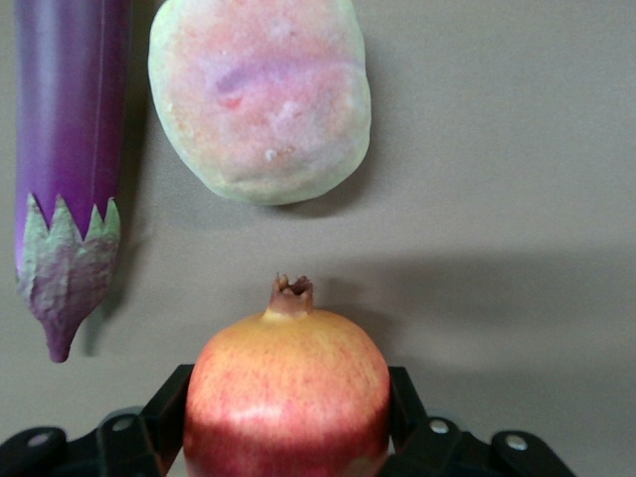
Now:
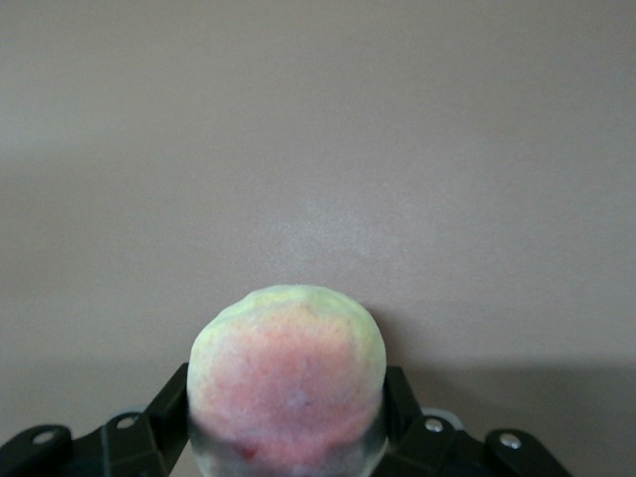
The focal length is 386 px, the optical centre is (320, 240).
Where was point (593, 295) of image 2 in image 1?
out of view
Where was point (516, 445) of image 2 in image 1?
on the gripper
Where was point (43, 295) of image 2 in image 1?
out of view
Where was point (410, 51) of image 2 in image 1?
out of view
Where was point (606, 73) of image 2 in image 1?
out of view
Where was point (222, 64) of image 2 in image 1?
out of view
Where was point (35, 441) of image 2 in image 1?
on the gripper
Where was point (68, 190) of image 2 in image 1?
out of view
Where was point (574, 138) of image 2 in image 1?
out of view
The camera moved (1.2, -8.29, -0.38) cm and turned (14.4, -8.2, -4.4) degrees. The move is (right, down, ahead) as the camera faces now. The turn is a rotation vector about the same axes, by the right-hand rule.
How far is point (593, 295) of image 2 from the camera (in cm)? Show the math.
Same point in image 1: out of view, so can't triangulate
Estimated depth ≈ 15.7 cm
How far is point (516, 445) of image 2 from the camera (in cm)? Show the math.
Same point in image 1: it moves with the camera, so can't triangulate
Estimated depth ≈ 9.8 cm
